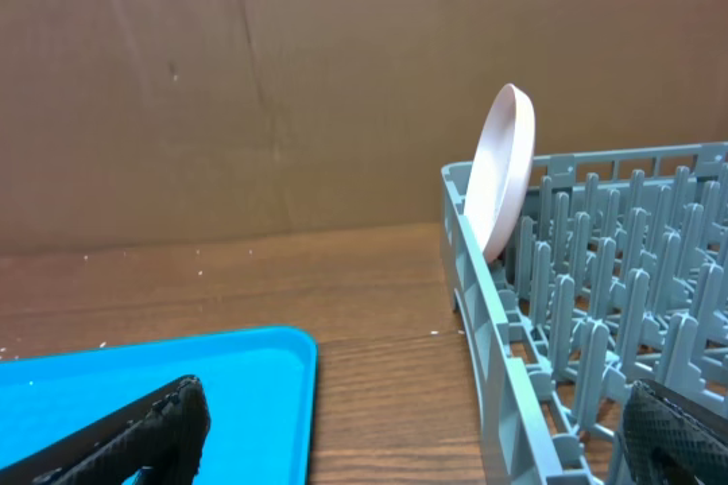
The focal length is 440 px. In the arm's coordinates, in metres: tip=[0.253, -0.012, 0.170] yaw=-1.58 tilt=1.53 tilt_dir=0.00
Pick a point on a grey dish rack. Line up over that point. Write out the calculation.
Grey dish rack: at (638, 288)
Going straight down, the gripper lands: below the image
Gap right in the image: about 0.147 m
Gap up in the image: about 0.188 m
Image right, in the arm's axes = (cos(yaw), sin(yaw)) = (cos(-1.58), sin(-1.58)) = (-0.009, -1.000)
Image up, in the arm's axes = (-sin(yaw), cos(yaw)) = (1.000, -0.009)
Move = gap right * image right + gap up * image up = 0.147 * (-0.009, -1.000) + 0.188 * (1.000, -0.009) = (0.187, -0.149) m
Target = tip + move = (0.253, -0.012) + (0.187, -0.149) = (0.440, -0.161) m
Distance to move = sqrt(0.187^2 + (-0.149)^2) = 0.239 m
Lined up to begin with (within 0.02 m)? 0.239 >= 0.02, so no
